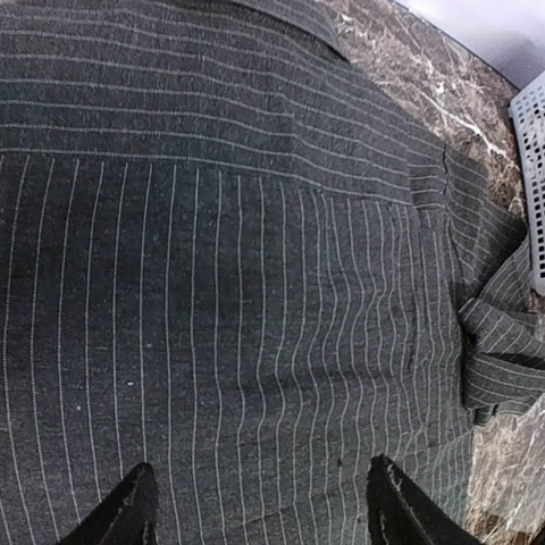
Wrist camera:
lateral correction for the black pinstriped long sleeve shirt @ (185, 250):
Left.
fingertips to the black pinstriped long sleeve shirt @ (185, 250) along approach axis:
104 millimetres.
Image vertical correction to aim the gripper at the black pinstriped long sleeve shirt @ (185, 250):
Up.
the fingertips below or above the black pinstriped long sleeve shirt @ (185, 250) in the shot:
Below.
